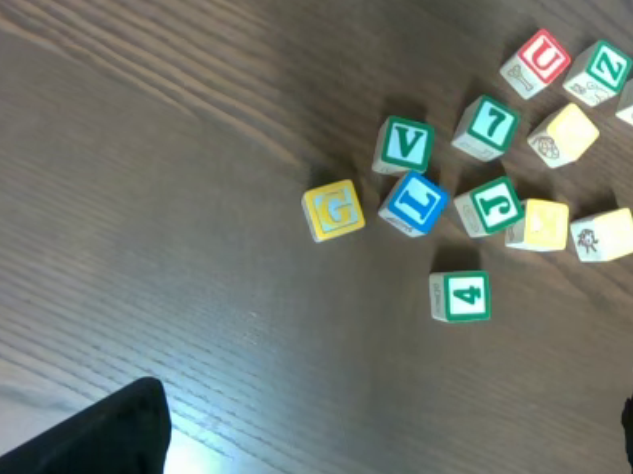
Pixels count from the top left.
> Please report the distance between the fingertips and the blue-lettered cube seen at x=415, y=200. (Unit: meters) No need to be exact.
I'd put it at 0.23 meters.
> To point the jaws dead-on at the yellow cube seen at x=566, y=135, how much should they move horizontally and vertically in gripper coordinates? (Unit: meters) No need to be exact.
The in-plane displacement from the gripper axis to the yellow cube seen at x=566, y=135 amounts to 0.12 meters right and 0.03 meters down.
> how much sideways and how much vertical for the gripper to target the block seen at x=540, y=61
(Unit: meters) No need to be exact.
Go 0.10 meters right and 0.02 meters up.
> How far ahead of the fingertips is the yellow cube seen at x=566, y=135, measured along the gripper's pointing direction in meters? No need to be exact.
0.27 meters in the pointing direction.
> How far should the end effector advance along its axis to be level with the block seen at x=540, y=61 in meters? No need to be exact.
Estimated 0.29 meters.
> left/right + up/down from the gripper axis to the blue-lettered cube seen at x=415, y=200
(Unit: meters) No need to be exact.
The alignment correction needed for the blue-lettered cube seen at x=415, y=200 in the tool frame is 0.01 meters right and 0.06 meters down.
